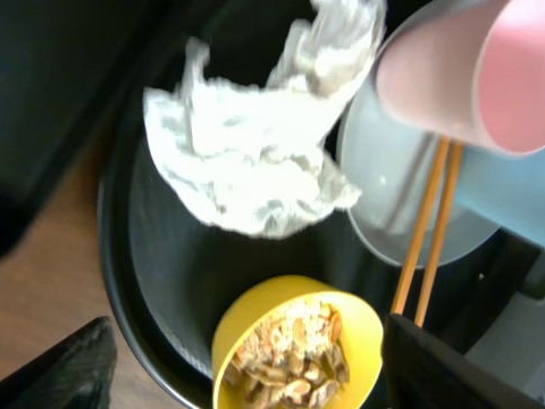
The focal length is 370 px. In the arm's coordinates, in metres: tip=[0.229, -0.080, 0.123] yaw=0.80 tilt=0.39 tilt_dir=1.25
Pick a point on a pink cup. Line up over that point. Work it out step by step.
Pink cup: at (502, 102)
Where the gripper would land: (169, 199)
Gap right in the picture: about 0.166 m
Gap up in the picture: about 0.058 m
Picture right, in the arm's axes = (cos(yaw), sin(yaw)) = (cos(0.80), sin(0.80)) = (0.697, 0.717)
Picture up, in the arm's axes = (-sin(yaw), cos(yaw)) = (-0.717, 0.697)
Move = gap right * picture right + gap up * picture up = 0.166 * (0.697, 0.717) + 0.058 * (-0.717, 0.697) = (0.074, 0.159) m
Target = tip + move = (0.229, -0.080) + (0.074, 0.159) = (0.303, 0.079) m
Length of the move = sqrt(0.074^2 + 0.159^2) = 0.175 m
Lined up to begin with (within 0.02 m)? 0.175 >= 0.02, so no
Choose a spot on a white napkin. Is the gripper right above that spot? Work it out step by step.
White napkin: at (249, 170)
Where the gripper would land: (169, 199)
Gap right in the picture: about 0.042 m
Gap up in the picture: about 0.018 m
Picture right, in the arm's axes = (cos(yaw), sin(yaw)) = (cos(0.80), sin(0.80)) = (0.697, 0.717)
Picture up, in the arm's axes = (-sin(yaw), cos(yaw)) = (-0.717, 0.697)
Move = gap right * picture right + gap up * picture up = 0.042 * (0.697, 0.717) + 0.018 * (-0.717, 0.697) = (0.016, 0.043) m
Target = tip + move = (0.229, -0.080) + (0.016, 0.043) = (0.245, -0.037) m
Length of the move = sqrt(0.016^2 + 0.043^2) = 0.046 m
Lined up (within 0.02 m)? 0.046 >= 0.02, so no
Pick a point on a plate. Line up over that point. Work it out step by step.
Plate: at (385, 148)
Where the gripper would land: (169, 199)
Gap right in the picture: about 0.149 m
Gap up in the picture: about 0.026 m
Picture right, in the arm's axes = (cos(yaw), sin(yaw)) = (cos(0.80), sin(0.80)) = (0.697, 0.717)
Picture up, in the arm's axes = (-sin(yaw), cos(yaw)) = (-0.717, 0.697)
Move = gap right * picture right + gap up * picture up = 0.149 * (0.697, 0.717) + 0.026 * (-0.717, 0.697) = (0.085, 0.125) m
Target = tip + move = (0.229, -0.080) + (0.085, 0.125) = (0.314, 0.045) m
Length of the move = sqrt(0.085^2 + 0.125^2) = 0.151 m
Lined up to begin with (within 0.02 m)? 0.151 >= 0.02, so no
